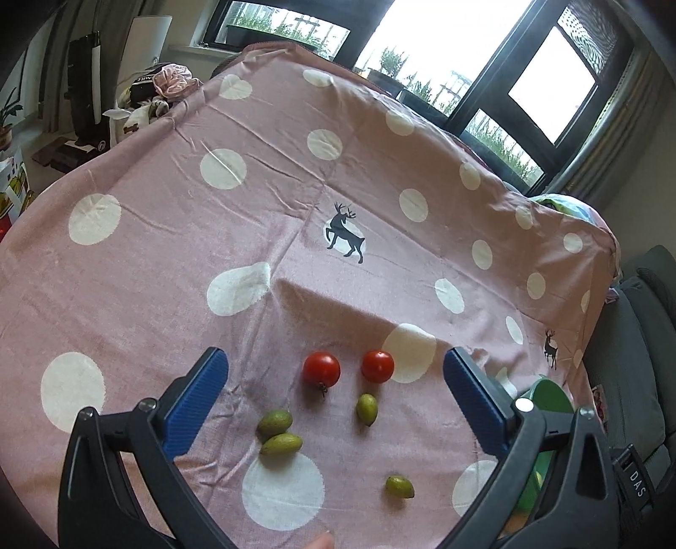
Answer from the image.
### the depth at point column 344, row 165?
Point column 344, row 165 lies at roughly 41.3 centimeters from the camera.

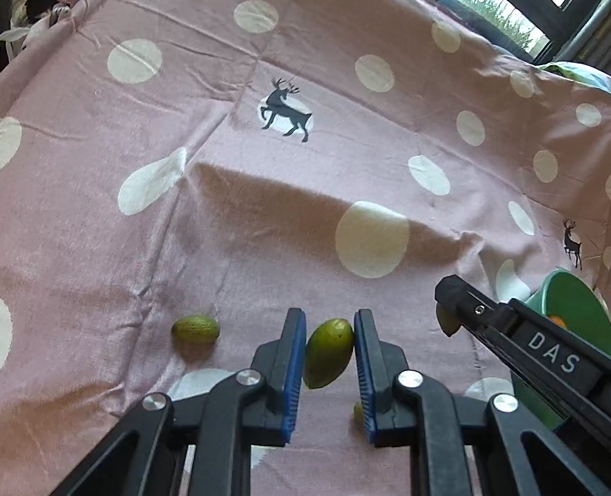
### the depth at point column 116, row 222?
Point column 116, row 222 lies at roughly 19.4 centimeters from the camera.

